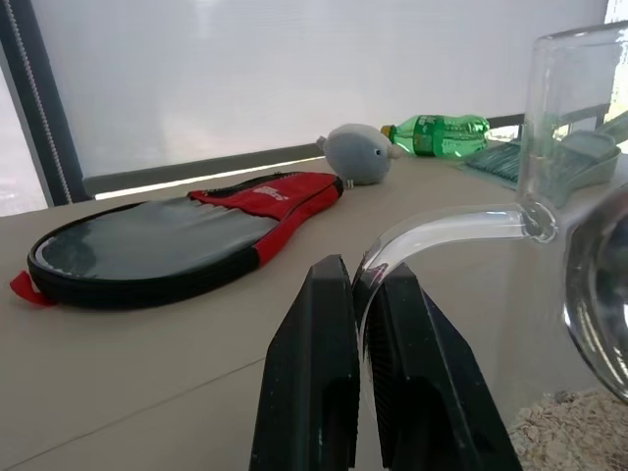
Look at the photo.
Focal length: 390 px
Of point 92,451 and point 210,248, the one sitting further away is point 210,248.
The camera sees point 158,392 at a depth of 16.7 cm.
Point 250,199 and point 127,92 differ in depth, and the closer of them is point 250,199.
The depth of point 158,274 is 23.8 cm.
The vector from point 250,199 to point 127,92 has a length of 39.9 cm.
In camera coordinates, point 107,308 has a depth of 23.3 cm.
